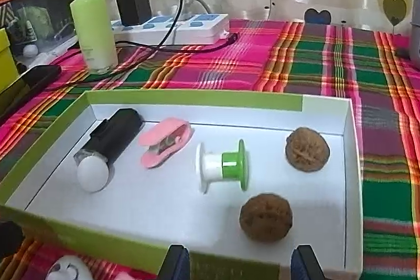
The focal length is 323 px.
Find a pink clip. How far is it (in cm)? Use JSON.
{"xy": [163, 137], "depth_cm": 23.3}
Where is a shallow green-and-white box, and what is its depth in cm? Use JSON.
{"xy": [322, 107], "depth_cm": 24.0}
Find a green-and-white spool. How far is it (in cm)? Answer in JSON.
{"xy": [223, 166], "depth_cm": 20.6}
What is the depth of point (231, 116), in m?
0.264
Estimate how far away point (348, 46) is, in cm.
40.4
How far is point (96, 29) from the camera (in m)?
0.357
